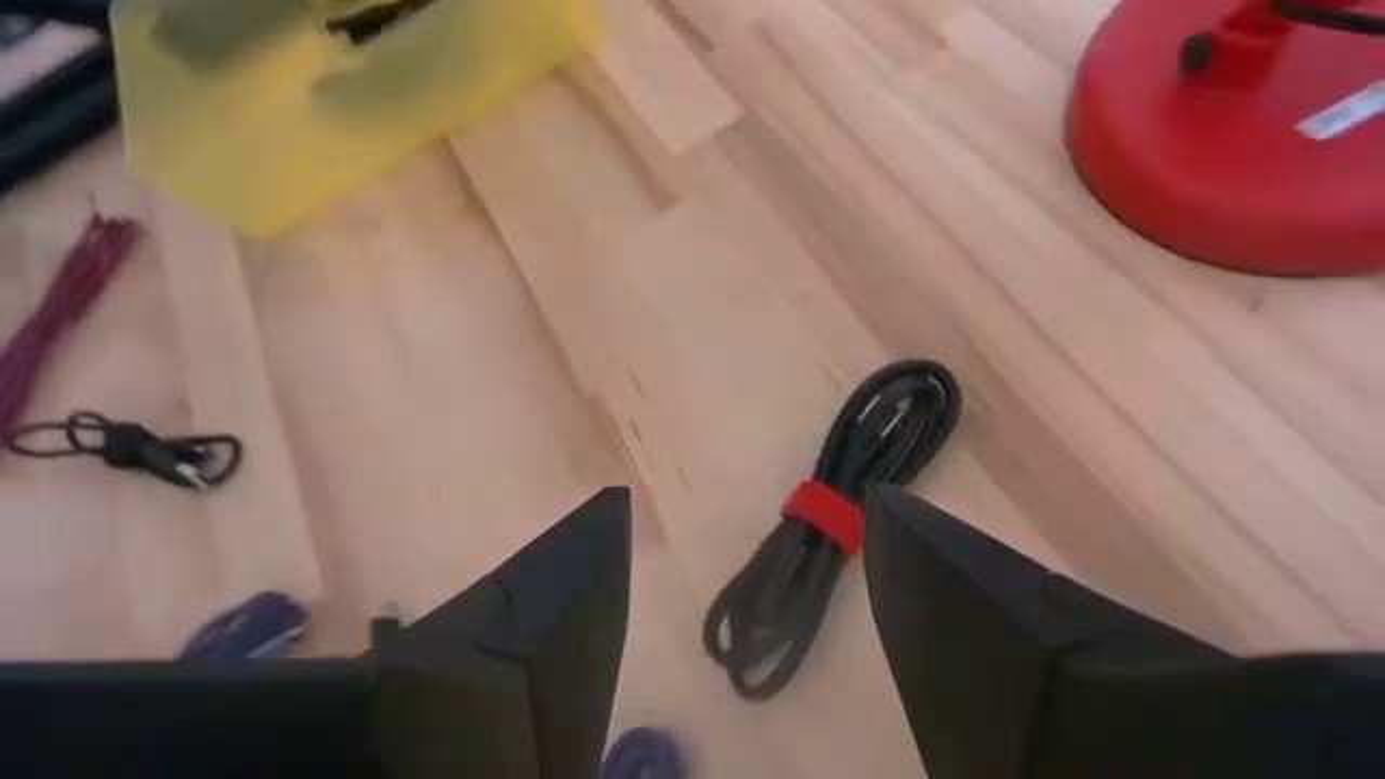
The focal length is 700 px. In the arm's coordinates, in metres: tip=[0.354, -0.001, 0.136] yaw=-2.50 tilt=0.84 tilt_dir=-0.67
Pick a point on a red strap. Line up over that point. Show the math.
Red strap: pixel (819, 505)
Going straight down, the gripper lands at: (837, 630)
Offset right in the image ≈ -0.001 m
Offset up in the image ≈ 0.036 m
Image right, in the arm's axes = (cos(yaw), sin(yaw)) = (cos(-2.50), sin(-2.50)) = (-0.801, -0.598)
Image up, in the arm's axes = (-sin(yaw), cos(yaw)) = (0.598, -0.801)
Move = offset right × image right + offset up × image up = -0.001 × (-0.801, -0.598) + 0.036 × (0.598, -0.801) = (0.022, -0.028) m
Target = tip + move = (0.354, -0.001) + (0.022, -0.028) = (0.376, -0.029) m
Distance to move = √(0.022² + (-0.028)²) = 0.036 m
Lined up already (within 0.02 m)? 0.036 ≥ 0.02, so no
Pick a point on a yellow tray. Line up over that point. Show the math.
Yellow tray: pixel (271, 109)
Going straight down, the gripper lands at: (837, 630)
Offset right in the image ≈ -0.241 m
Offset up in the image ≈ 0.237 m
Image right, in the arm's axes = (cos(yaw), sin(yaw)) = (cos(-2.50), sin(-2.50)) = (-0.801, -0.598)
Image up, in the arm's axes = (-sin(yaw), cos(yaw)) = (0.598, -0.801)
Move = offset right × image right + offset up × image up = -0.241 × (-0.801, -0.598) + 0.237 × (0.598, -0.801) = (0.335, -0.046) m
Target = tip + move = (0.354, -0.001) + (0.335, -0.046) = (0.689, -0.047) m
Distance to move = √(0.335² + (-0.046)²) = 0.338 m
Lined up already (within 0.02 m)? 0.338 ≥ 0.02, so no
